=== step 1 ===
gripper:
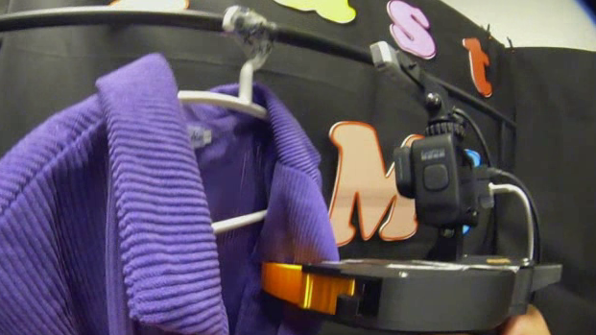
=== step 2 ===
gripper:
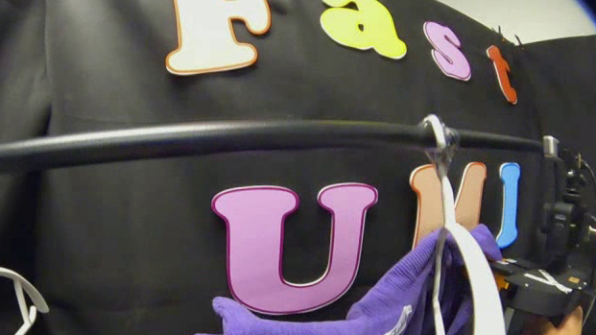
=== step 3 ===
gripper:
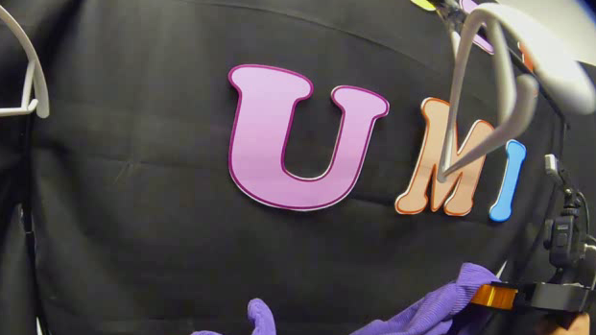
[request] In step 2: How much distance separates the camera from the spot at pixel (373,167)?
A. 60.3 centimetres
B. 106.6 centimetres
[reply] A
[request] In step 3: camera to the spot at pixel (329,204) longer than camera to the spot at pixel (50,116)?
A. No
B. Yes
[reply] B
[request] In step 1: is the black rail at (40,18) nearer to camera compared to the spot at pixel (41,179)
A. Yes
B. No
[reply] B
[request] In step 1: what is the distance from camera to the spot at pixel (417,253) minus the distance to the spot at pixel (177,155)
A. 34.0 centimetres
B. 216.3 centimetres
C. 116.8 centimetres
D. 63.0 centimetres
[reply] D
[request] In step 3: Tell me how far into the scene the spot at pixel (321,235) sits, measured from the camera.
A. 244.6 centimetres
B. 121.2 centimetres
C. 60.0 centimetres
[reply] C
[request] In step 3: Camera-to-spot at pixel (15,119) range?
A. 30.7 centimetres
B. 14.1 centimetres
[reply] A
